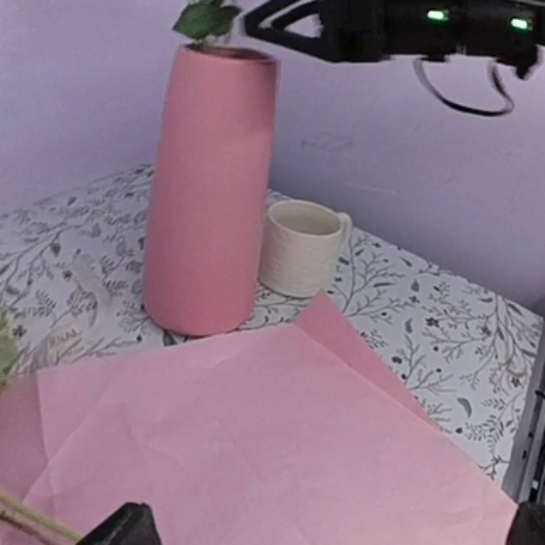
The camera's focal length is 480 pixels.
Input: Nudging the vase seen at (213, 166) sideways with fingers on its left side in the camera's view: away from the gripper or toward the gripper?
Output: toward the gripper
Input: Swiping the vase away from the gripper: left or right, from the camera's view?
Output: left
